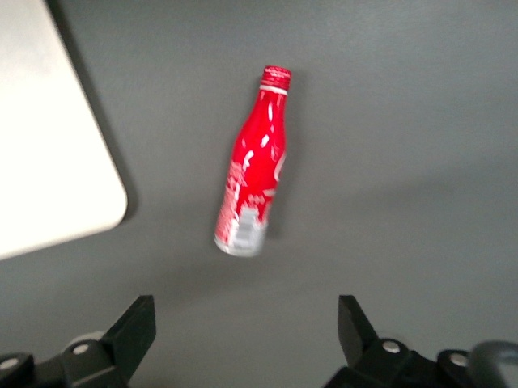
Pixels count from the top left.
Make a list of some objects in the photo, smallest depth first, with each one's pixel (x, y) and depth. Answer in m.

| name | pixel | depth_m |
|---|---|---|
| red bottle | [258, 154] | 0.294 |
| white board | [60, 181] | 0.344 |

